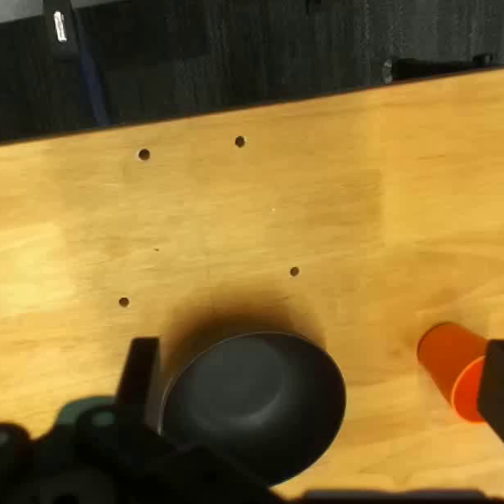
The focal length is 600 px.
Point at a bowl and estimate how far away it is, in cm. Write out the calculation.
Position in the image: (259, 390)
Endpoints: (188, 365), (336, 435)
Size in the image = √((336 - 188)² + (435 - 365)²) = 164 px
Actual size ≈ 16.0 cm
Depth = focal length · actual size / size in the image = 600 · 16.0 / 164 = 58.5 cm
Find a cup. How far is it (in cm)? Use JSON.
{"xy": [449, 359], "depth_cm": 58.0}
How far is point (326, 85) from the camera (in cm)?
134.9
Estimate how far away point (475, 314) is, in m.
0.612
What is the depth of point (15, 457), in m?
0.102
